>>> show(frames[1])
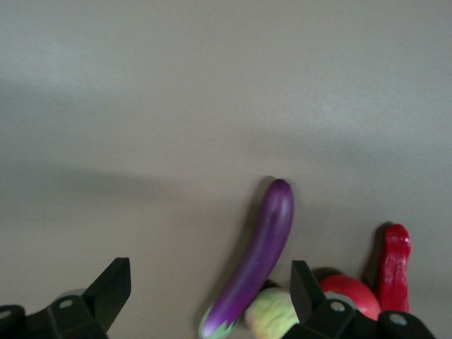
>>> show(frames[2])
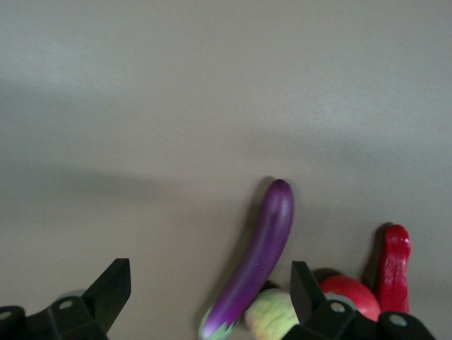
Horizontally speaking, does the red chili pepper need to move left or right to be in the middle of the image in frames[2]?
left

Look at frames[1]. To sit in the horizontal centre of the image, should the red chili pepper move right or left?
left

